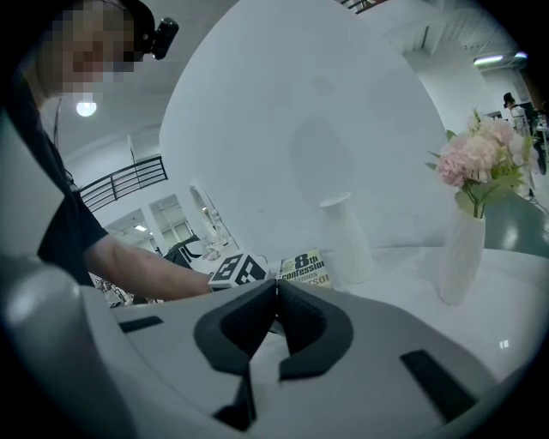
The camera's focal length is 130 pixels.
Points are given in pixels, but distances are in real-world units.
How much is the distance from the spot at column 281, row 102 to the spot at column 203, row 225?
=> roughly 1637 millimeters
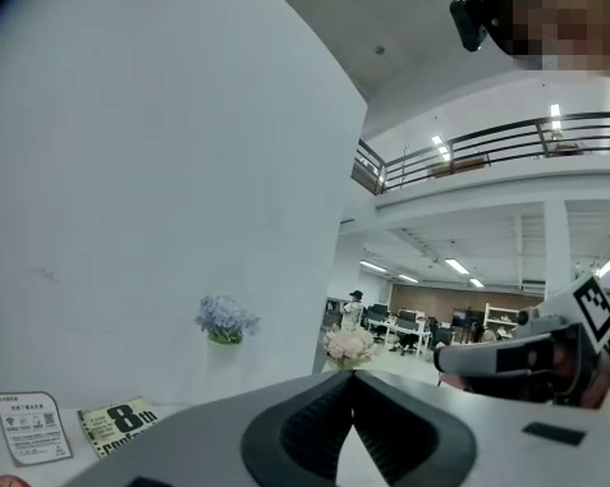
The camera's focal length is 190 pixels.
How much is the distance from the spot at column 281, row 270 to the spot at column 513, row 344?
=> roughly 559 millimeters
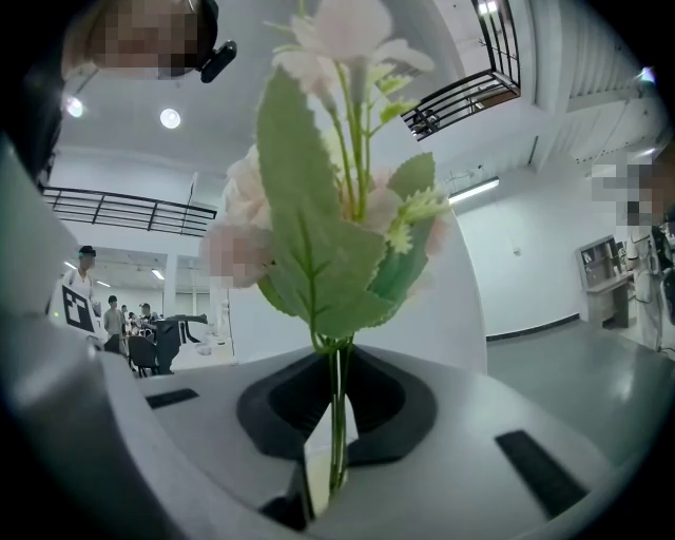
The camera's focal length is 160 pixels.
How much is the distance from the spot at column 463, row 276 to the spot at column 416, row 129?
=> roughly 2981 millimeters
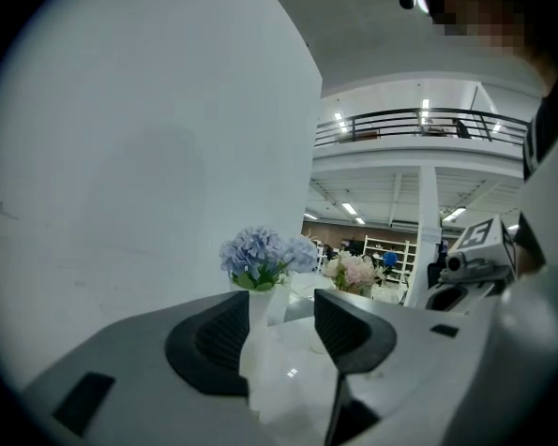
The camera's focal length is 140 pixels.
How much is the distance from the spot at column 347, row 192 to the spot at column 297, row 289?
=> roughly 2962 millimeters
